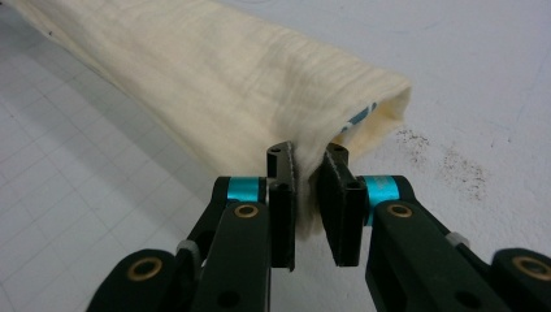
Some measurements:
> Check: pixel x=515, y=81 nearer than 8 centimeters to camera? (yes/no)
no
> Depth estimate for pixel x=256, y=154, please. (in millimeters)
around 108 millimeters
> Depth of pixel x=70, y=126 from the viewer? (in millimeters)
around 188 millimeters
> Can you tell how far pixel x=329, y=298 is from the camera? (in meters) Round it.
around 0.12 meters
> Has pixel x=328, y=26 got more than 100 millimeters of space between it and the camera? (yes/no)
yes
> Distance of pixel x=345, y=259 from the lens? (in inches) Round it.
around 3 inches
